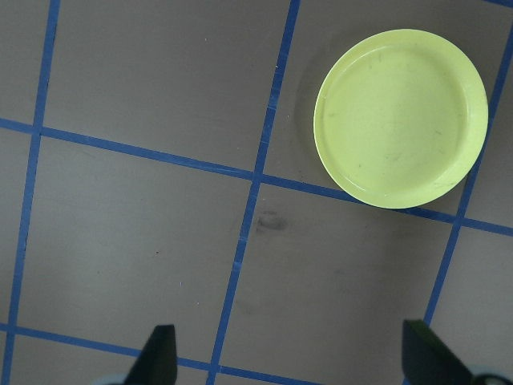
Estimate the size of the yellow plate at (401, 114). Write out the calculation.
Actual size ~ 18.3 cm
Edges: (360, 199), (441, 38)
Size in pixels = sqrt((441 - 360)**2 + (199 - 38)**2) = 180 px
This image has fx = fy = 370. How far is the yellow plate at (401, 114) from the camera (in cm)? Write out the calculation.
Depth = focal length * actual size / size in pixels = 370 * 18.3 / 180 = 37.6 cm
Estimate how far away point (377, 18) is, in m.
0.388
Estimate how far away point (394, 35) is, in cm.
38.0
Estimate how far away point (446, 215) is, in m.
0.426
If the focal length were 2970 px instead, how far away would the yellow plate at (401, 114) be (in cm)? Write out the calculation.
Depth = focal length * actual size / size in pixels = 2970 * 18.3 / 180 = 301.9 cm
